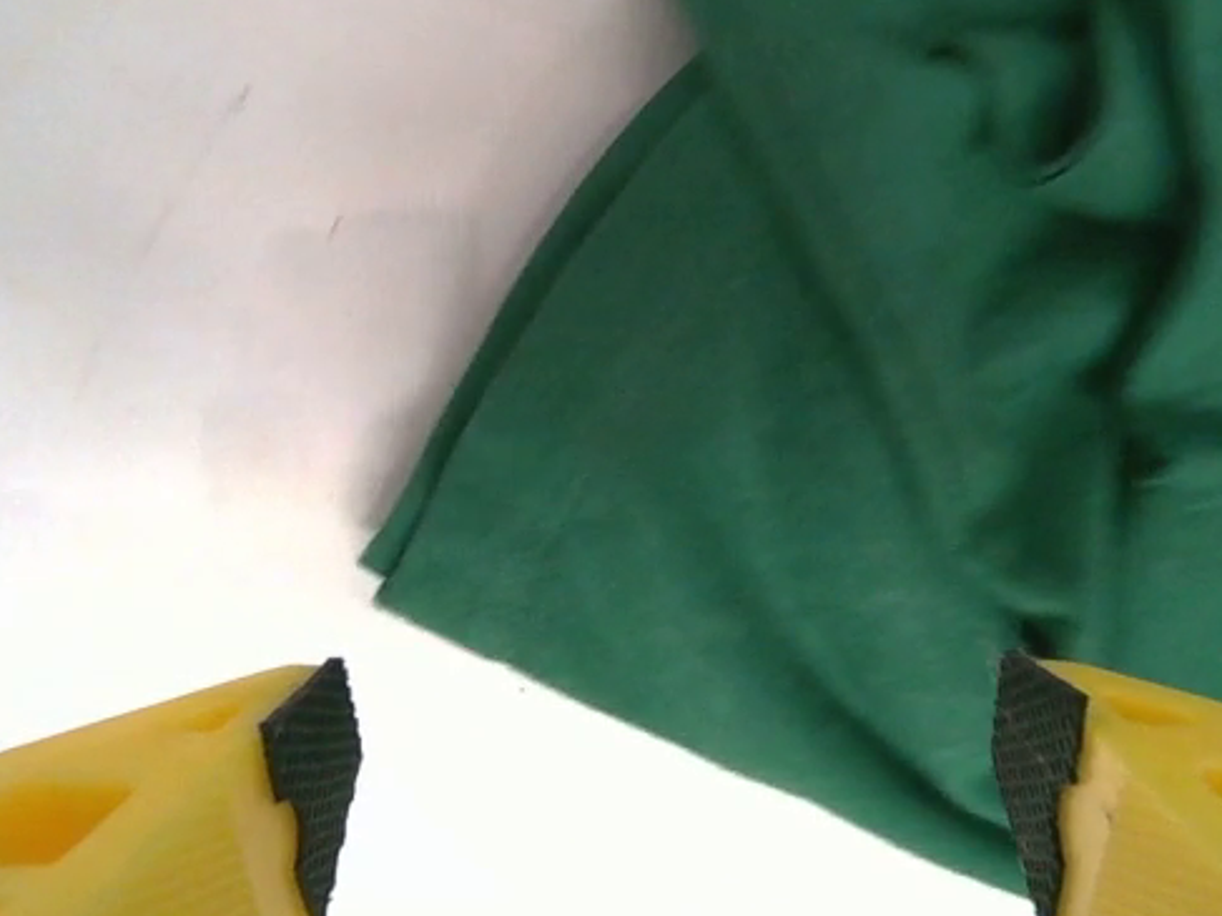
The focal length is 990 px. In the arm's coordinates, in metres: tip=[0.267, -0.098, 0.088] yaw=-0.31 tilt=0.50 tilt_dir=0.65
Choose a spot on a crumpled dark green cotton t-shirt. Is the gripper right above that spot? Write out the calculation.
Crumpled dark green cotton t-shirt: pixel (982, 247)
Where the gripper would land: (549, 551)
Error right in the image ≈ 0.074 m
Error up in the image ≈ 0.048 m
Image right, in the arm's axes = (cos(yaw), sin(yaw)) = (cos(-0.31), sin(-0.31)) = (0.952, -0.305)
Image up, in the arm's axes = (-sin(yaw), cos(yaw)) = (0.305, 0.952)
Move = error right × image right + error up × image up = 0.074 × (0.952, -0.305) + 0.048 × (0.305, 0.952) = (0.085, 0.023) m
Target = tip + move = (0.267, -0.098) + (0.085, 0.023) = (0.352, -0.075) m
Distance to move = √(0.085² + 0.023²) = 0.088 m
Lined up (within 0.02 m)? 0.088 ≥ 0.02, so no
